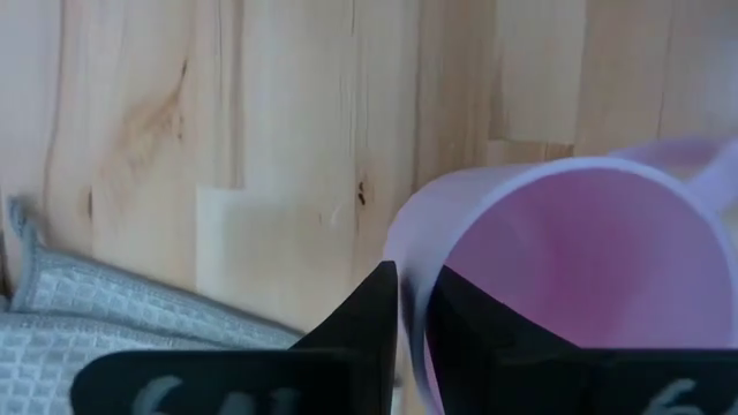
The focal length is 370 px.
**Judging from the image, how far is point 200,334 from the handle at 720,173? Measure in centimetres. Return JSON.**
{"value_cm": 26}

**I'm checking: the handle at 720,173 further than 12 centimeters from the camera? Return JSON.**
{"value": true}

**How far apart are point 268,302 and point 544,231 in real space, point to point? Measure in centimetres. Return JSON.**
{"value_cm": 12}

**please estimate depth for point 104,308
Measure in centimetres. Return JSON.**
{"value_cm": 16}

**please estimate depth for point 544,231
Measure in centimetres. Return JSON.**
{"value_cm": 15}

